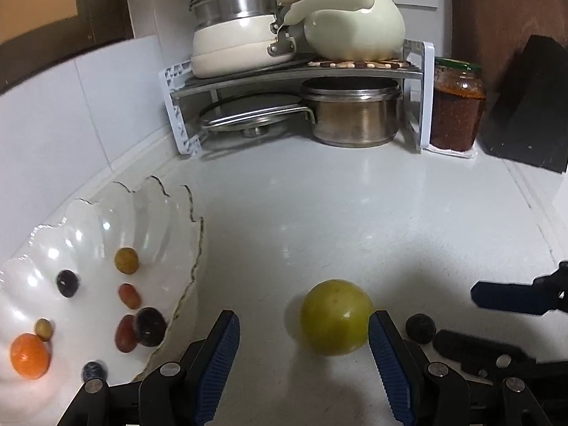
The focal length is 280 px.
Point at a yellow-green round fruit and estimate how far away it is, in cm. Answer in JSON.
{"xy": [336, 318], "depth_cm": 15.4}
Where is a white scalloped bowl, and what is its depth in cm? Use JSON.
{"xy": [162, 204], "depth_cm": 23.9}
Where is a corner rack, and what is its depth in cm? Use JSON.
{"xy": [298, 73], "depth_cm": 32.1}
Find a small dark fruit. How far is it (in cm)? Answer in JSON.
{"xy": [421, 327], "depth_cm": 16.8}
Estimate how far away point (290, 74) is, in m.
0.32
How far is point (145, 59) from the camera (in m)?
0.35
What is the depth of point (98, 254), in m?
0.25
